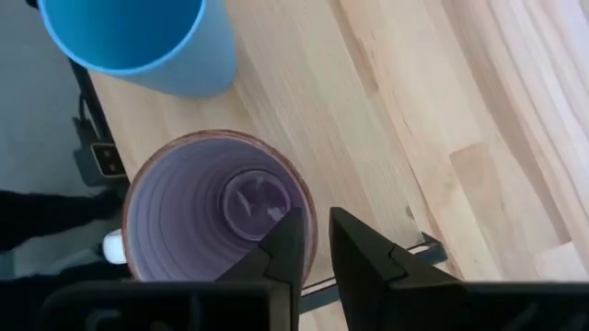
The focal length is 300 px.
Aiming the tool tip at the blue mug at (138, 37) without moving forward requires 4 inches left and 3 inches up.
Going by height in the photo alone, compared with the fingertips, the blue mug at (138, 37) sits higher.
